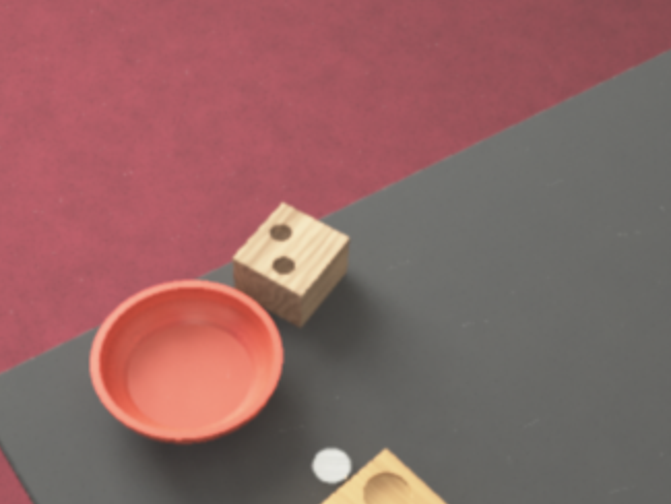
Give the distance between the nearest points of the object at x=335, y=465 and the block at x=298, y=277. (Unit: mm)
99
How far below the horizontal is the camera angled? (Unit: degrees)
51
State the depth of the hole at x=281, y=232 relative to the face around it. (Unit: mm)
8
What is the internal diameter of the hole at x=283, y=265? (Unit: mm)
16
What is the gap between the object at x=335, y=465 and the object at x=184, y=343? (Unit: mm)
47
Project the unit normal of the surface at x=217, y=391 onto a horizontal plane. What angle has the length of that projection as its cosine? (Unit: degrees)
90
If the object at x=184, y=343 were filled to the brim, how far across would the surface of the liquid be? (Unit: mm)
111
